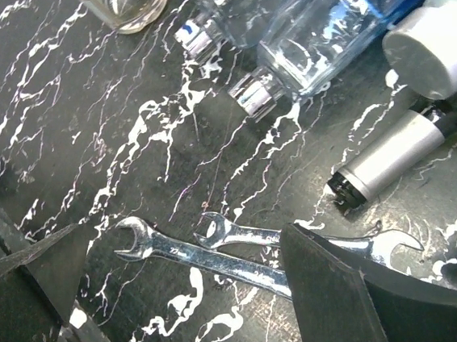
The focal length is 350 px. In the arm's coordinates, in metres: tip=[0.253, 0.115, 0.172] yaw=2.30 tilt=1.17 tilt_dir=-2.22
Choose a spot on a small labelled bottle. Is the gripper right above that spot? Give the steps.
Small labelled bottle: pixel (329, 22)
Going straight down, the gripper lands at: (264, 251)
Gap right in the image ≈ 0.070 m
Gap up in the image ≈ 0.144 m
Image right, in the arm's axes = (cos(yaw), sin(yaw)) = (cos(2.30), sin(2.30)) = (-0.666, 0.746)
Image up, in the arm's axes = (-sin(yaw), cos(yaw)) = (-0.746, -0.666)
Move = gap right × image right + gap up × image up = 0.070 × (-0.666, 0.746) + 0.144 × (-0.746, -0.666) = (-0.154, -0.044) m
Goal = tip + move = (0.253, 0.115) + (-0.154, -0.044) = (0.099, 0.071) m
Length of the move = √((-0.154)² + (-0.044)²) = 0.160 m
Lined up (within 0.02 m)? 0.160 ≥ 0.02, so no
